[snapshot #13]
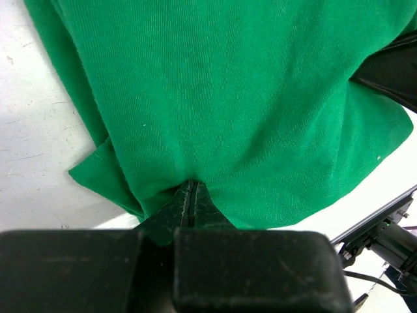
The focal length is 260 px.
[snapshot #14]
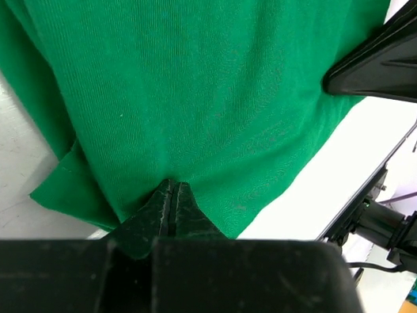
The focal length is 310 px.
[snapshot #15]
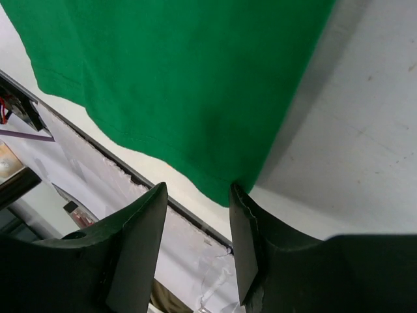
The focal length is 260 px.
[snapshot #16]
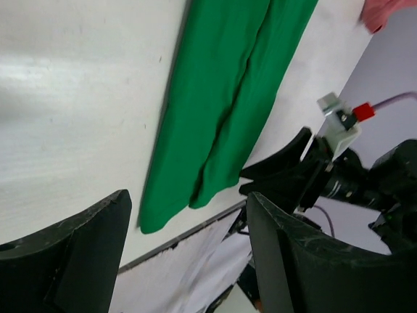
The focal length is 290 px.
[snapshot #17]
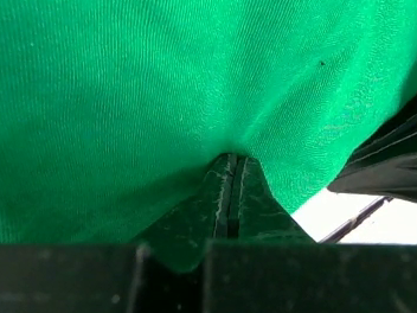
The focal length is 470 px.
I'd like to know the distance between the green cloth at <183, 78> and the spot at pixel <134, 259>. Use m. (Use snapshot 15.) 0.078
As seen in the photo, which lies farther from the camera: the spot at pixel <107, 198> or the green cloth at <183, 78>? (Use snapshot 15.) spot at pixel <107, 198>
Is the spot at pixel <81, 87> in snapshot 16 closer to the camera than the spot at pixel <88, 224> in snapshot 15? Yes
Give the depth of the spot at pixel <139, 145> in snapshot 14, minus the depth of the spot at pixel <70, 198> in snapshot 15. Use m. -0.639
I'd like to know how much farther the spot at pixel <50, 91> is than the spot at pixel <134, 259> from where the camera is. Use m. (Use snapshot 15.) 0.118
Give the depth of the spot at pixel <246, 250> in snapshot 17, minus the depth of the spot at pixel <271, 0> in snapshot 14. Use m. -0.107
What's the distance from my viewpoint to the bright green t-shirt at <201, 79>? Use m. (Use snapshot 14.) 0.135
